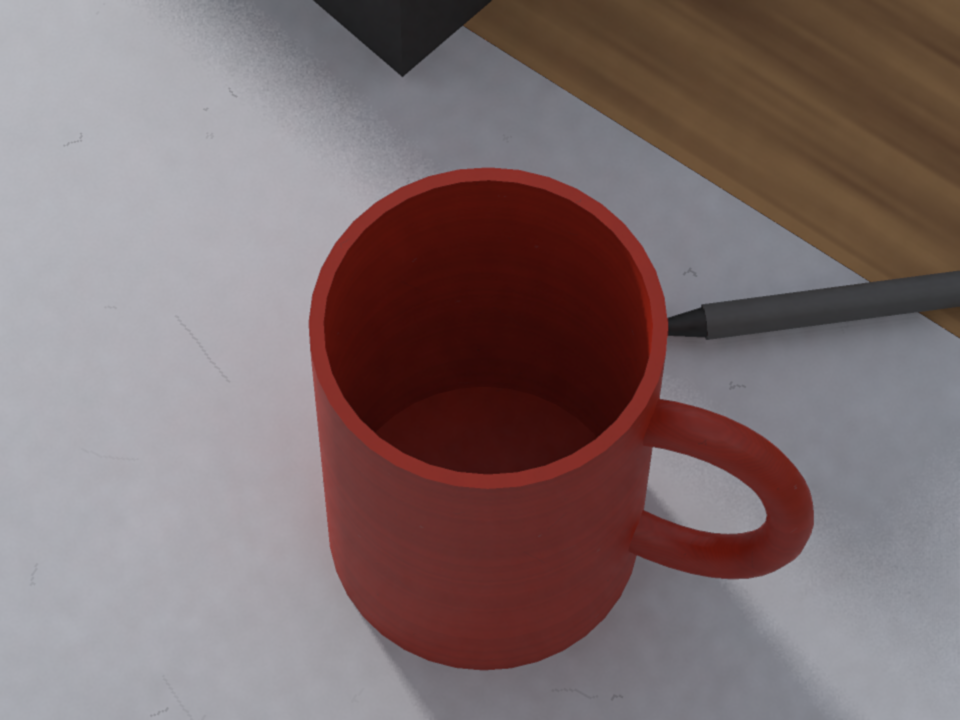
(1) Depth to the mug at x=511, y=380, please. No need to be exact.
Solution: about 694 millimetres
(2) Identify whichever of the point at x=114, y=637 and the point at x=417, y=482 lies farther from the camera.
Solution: the point at x=114, y=637
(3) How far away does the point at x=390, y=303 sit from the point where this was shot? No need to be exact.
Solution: about 644 millimetres
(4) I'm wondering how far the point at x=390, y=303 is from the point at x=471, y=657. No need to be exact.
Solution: about 82 millimetres
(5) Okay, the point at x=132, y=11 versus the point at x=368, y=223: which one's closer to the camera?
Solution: the point at x=368, y=223
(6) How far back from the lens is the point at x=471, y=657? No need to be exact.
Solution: about 665 millimetres
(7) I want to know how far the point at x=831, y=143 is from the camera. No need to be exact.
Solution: about 732 millimetres
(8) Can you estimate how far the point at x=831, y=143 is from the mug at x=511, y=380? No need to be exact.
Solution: about 104 millimetres
